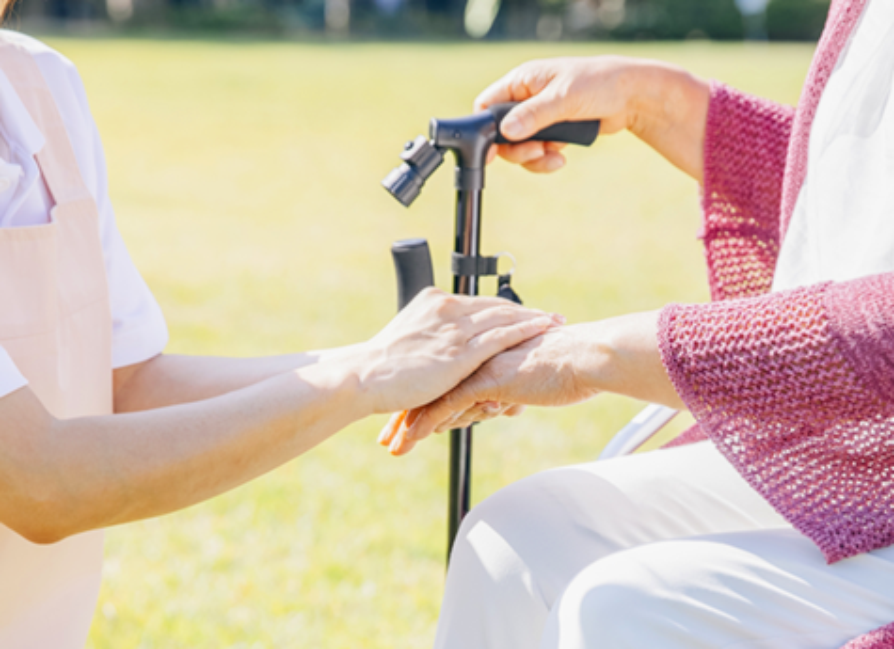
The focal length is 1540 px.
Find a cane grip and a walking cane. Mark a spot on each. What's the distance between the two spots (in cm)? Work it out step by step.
Cane grip: at (548, 132), depth ~ 131.4 cm
Walking cane: at (465, 239), depth ~ 125.6 cm
Difference in the image plane ~ 11.8 cm
Depth difference = 131.4 - 125.6 = 5.8 cm
Total distance = sqrt(difference in the image plane**2 + depth difference**2) = sqrt(11.8**2 + 5.8**2) = 13.1 cm
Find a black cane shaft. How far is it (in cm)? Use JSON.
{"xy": [463, 435], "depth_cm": 129.1}
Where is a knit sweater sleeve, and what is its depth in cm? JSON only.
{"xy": [742, 190], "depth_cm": 136.0}
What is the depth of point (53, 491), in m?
1.019
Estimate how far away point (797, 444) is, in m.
1.045
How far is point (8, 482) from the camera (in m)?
1.009
